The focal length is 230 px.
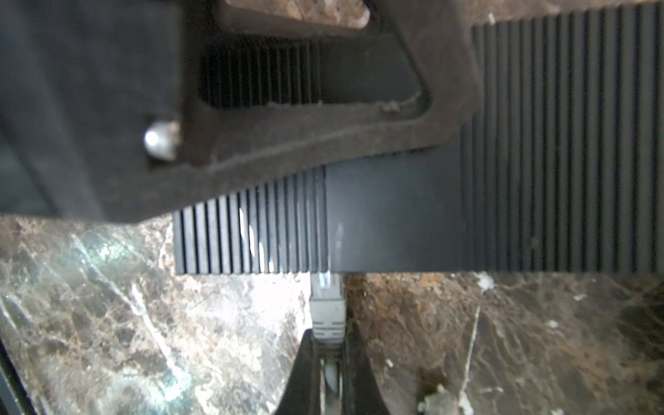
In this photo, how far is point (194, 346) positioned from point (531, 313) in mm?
143

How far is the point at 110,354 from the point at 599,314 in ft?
0.693

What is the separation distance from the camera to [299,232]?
6.9 cm

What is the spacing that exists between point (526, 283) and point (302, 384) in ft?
0.291

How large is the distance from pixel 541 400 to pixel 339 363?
0.263 ft

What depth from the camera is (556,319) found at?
0.291 ft

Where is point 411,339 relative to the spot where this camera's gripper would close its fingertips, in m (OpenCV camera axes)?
(0.033, 0.000, 0.001)

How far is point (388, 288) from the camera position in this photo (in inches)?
3.75

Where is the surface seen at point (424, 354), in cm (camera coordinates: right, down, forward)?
(3.8, 5.7, 9.5)

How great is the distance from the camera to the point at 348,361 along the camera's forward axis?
73mm

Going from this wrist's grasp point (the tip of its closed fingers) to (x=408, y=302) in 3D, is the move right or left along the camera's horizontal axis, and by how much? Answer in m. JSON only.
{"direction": "right", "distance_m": 0.032}

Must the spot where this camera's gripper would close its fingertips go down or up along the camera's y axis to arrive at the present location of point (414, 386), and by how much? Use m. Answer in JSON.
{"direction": "down", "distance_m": 0.019}

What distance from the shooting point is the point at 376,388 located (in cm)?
6.4

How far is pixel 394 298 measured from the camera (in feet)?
0.312

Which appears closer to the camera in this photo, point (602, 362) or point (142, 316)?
point (602, 362)

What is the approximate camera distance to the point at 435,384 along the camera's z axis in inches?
3.73

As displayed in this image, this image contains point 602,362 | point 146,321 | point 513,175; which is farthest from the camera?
point 146,321

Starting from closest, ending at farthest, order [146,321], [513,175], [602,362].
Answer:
[513,175] → [602,362] → [146,321]

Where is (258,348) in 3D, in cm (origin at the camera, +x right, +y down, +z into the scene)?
(-3.2, 5.9, 10.3)

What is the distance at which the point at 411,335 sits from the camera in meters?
0.095

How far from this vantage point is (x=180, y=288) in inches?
4.17

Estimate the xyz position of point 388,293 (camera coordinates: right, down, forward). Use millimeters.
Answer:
(23, 33, 95)

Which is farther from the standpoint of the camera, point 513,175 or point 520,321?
point 520,321

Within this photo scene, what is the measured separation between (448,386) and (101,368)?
161 millimetres

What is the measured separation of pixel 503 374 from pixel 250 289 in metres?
0.107

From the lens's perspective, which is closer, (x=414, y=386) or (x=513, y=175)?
(x=513, y=175)

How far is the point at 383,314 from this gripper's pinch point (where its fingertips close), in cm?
2.4
